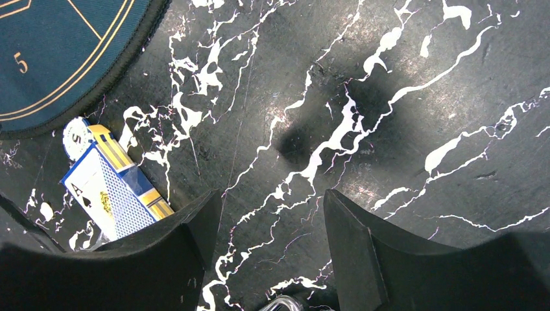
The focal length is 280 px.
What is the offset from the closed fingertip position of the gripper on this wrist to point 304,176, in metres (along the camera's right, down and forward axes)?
(0.023, -0.006, 0.052)

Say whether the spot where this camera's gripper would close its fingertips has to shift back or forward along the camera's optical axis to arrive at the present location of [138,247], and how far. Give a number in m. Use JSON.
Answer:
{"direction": "back", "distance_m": 0.077}

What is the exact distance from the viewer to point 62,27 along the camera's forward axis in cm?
21.7

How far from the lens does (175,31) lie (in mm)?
196

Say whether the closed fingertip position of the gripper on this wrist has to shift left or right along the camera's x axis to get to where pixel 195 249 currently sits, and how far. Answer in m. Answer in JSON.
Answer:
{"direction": "left", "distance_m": 0.027}

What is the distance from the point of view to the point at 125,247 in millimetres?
73

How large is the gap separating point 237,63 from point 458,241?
0.619 feet

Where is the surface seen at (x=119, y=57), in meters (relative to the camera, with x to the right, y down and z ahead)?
(-0.119, -0.077, 0.212)

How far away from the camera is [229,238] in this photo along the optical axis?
0.239 m

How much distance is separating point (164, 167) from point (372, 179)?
16.6cm

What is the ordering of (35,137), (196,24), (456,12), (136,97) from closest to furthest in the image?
(456,12) → (196,24) → (136,97) → (35,137)

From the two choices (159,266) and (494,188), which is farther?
(494,188)

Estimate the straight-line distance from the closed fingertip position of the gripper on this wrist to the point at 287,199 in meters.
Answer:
0.064

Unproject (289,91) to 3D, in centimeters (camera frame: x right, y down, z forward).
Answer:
(0.9, -4.4, 18.6)

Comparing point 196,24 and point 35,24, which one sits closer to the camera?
point 196,24

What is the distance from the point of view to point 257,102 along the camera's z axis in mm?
195

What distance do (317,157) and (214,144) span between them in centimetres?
7.9

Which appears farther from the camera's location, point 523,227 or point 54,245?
point 54,245

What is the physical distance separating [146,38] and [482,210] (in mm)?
255

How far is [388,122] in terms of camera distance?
173 millimetres

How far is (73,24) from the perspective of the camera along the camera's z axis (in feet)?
0.699

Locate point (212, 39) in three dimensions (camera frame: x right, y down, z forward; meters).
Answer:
(-0.043, -0.081, 0.190)

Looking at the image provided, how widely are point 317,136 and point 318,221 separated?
0.212 feet

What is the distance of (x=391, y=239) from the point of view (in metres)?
0.078

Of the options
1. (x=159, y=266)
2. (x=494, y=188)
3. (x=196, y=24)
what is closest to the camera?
(x=159, y=266)

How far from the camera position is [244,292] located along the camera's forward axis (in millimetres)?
253

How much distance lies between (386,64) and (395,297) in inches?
5.48
